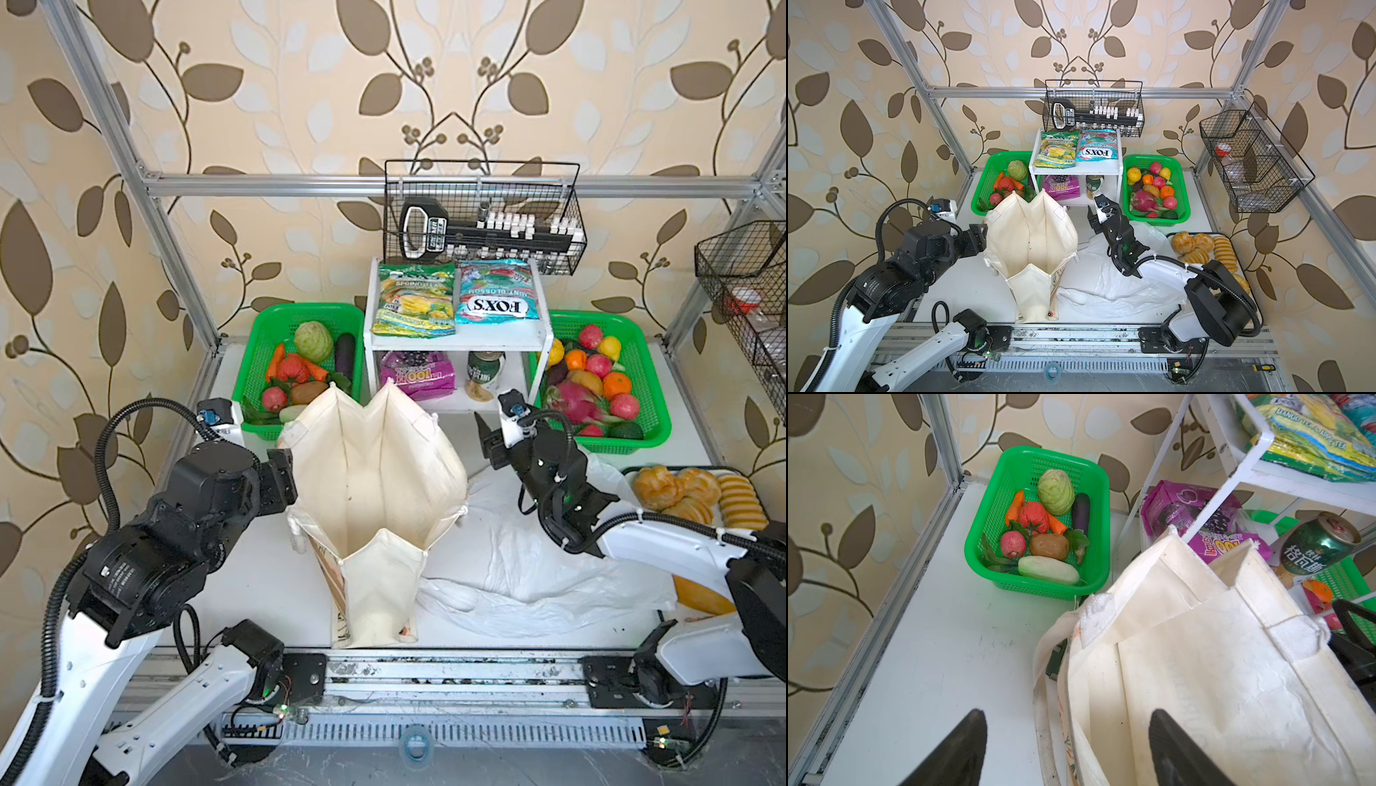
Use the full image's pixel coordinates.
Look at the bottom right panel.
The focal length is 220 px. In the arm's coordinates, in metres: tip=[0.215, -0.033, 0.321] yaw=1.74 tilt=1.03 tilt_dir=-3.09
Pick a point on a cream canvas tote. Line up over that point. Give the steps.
Cream canvas tote: pixel (1201, 673)
Where the gripper would land: (1029, 738)
Gap right in the image: about 0.214 m
Gap up in the image: about 0.068 m
Image right, in the arm's axes = (cos(yaw), sin(yaw)) = (cos(1.74), sin(1.74)) = (-0.168, 0.986)
Image up, in the arm's axes = (-sin(yaw), cos(yaw)) = (-0.986, -0.168)
Move = gap right * image right + gap up * image up = 0.214 * (-0.168, 0.986) + 0.068 * (-0.986, -0.168) = (-0.103, 0.200) m
Goal = tip + move = (0.215, -0.033) + (-0.103, 0.200) = (0.112, 0.167) m
Distance to move = sqrt((-0.103)^2 + 0.200^2) = 0.225 m
Already lined up (within 0.02 m)? 0.225 >= 0.02, so no
